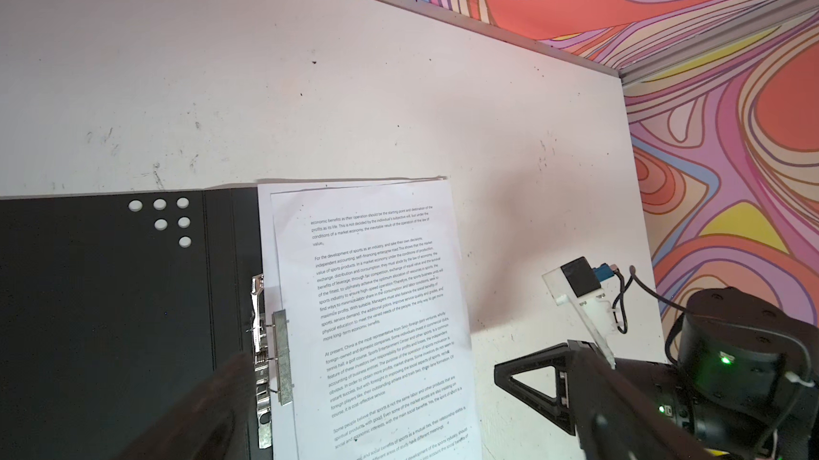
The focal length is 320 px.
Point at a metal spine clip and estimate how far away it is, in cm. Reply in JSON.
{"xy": [259, 330], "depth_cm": 26.9}
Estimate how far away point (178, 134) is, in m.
0.267
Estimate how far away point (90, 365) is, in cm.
22.0
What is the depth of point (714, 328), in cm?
23.5
